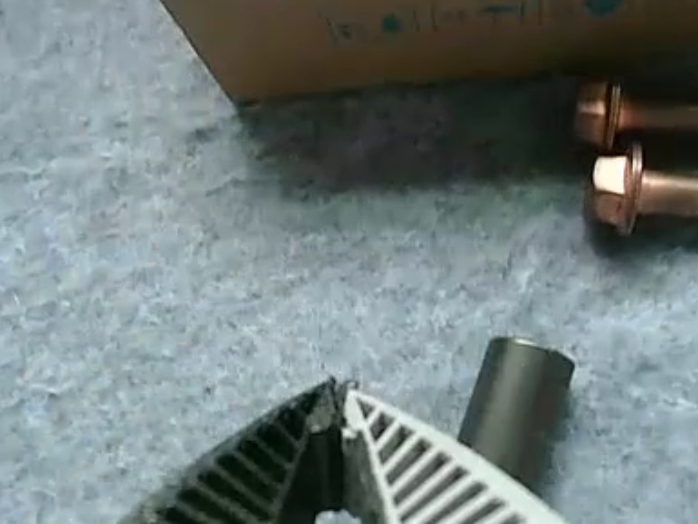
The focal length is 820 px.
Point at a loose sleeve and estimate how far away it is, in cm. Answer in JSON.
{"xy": [515, 407], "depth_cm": 15.4}
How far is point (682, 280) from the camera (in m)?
0.171
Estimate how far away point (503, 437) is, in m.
0.152
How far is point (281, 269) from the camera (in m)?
0.190
